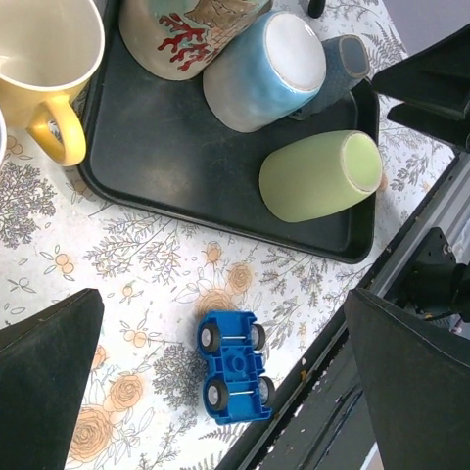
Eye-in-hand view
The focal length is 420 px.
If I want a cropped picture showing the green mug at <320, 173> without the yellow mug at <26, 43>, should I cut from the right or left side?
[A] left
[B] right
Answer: [A]
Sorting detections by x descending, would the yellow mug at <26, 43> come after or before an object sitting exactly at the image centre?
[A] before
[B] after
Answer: [B]
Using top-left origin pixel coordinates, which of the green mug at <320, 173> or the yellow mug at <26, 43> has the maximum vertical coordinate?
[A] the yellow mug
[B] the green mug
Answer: [B]
